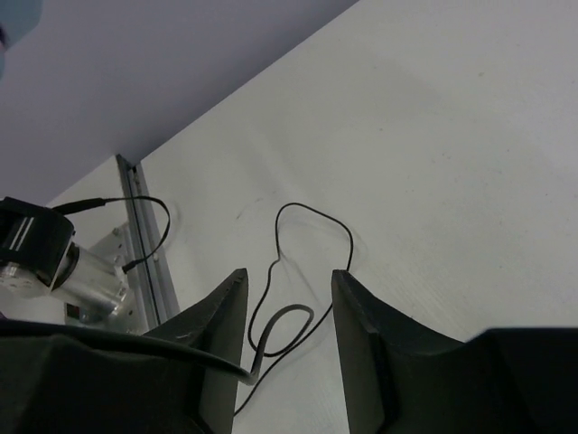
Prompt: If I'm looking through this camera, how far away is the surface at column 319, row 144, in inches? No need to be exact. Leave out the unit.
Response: 18

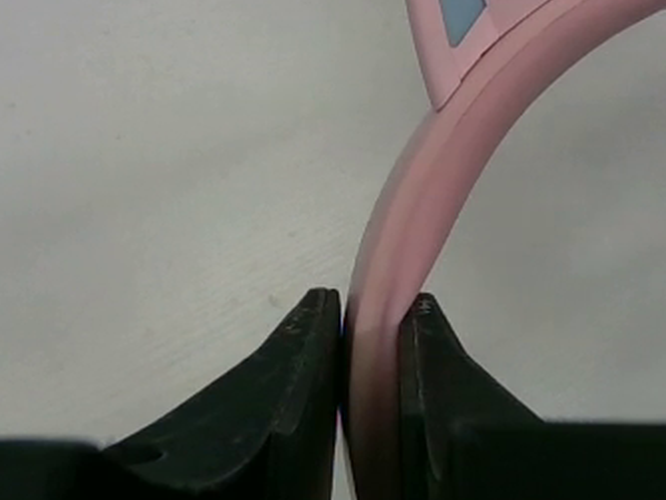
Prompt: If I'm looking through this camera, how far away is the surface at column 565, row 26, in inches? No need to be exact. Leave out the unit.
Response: 5

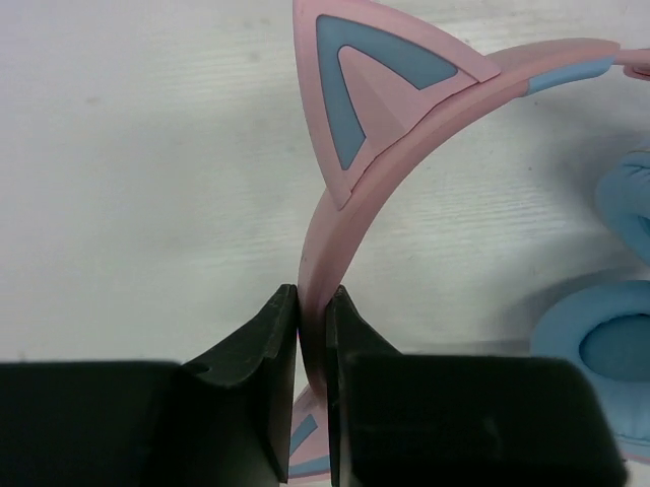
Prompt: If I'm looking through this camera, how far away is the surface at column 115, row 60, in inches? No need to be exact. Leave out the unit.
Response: 7

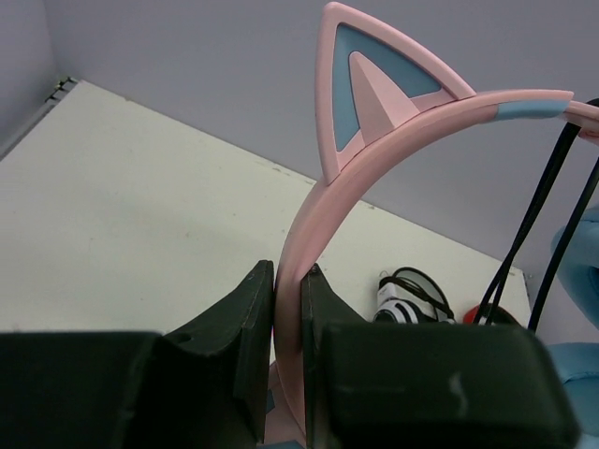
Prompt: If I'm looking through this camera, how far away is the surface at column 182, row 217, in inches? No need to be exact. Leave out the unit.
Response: 25

